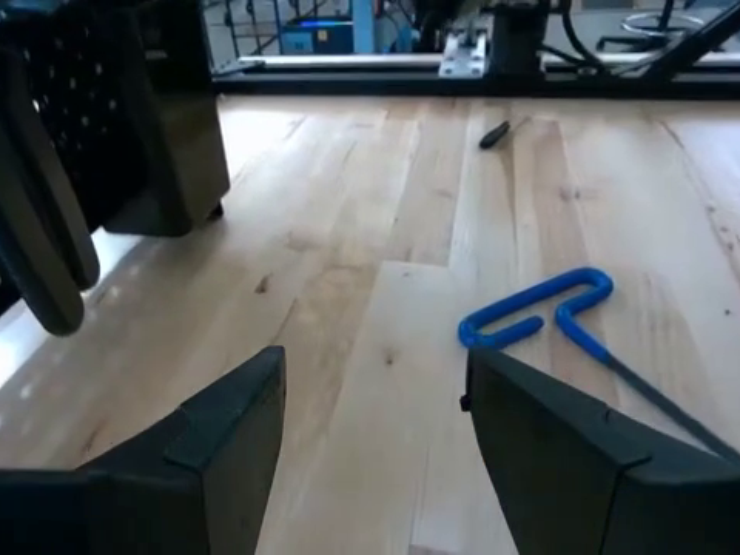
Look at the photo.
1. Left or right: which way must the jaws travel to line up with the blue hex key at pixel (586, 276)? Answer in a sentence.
To reach the blue hex key at pixel (586, 276), the hand has to go right.
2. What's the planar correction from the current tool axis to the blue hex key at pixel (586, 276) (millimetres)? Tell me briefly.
You'd move 138mm right and 43mm down.
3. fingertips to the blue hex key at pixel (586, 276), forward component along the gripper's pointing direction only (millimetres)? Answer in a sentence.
The approach depth from the fingertips to the blue hex key at pixel (586, 276) is about 185mm.
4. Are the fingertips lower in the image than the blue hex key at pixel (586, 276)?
Yes.
